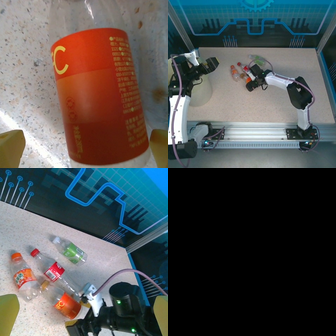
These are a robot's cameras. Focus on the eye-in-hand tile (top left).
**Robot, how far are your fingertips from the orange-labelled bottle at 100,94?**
Looks like 35 millimetres.

